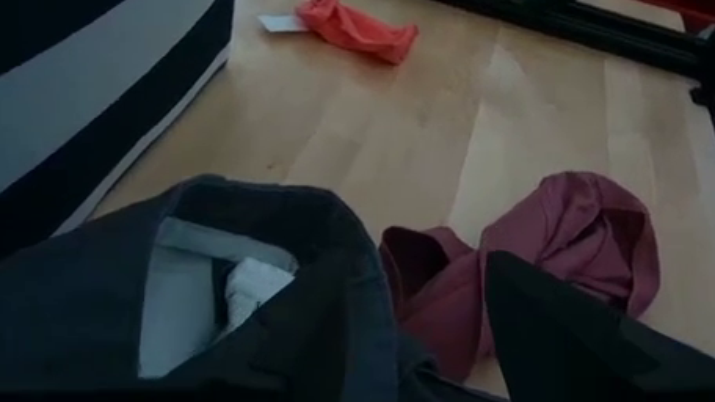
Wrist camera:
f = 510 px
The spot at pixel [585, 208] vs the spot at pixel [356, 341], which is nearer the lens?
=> Between the spot at pixel [585, 208] and the spot at pixel [356, 341], the one that comes first in depth is the spot at pixel [356, 341].
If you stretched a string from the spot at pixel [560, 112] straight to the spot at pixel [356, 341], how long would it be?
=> Measured point to point, the spot at pixel [560, 112] and the spot at pixel [356, 341] are 38.5 centimetres apart.
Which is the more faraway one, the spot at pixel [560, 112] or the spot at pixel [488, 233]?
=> Of the spot at pixel [560, 112] and the spot at pixel [488, 233], the one with the larger depth is the spot at pixel [560, 112].
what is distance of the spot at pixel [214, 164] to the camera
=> The depth at the spot at pixel [214, 164] is 39.3 centimetres.
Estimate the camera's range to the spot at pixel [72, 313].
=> Measured from the camera, the spot at pixel [72, 313] is 17.6 centimetres away.
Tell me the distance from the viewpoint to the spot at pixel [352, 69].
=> The estimated depth of the spot at pixel [352, 69] from the camera is 50.4 centimetres.
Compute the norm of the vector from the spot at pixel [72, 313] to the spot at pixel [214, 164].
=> Taking depth into account, the spot at pixel [72, 313] and the spot at pixel [214, 164] are 22.8 centimetres apart.
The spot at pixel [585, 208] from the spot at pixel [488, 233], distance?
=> The direct distance between the spot at pixel [585, 208] and the spot at pixel [488, 233] works out to 6.9 centimetres.
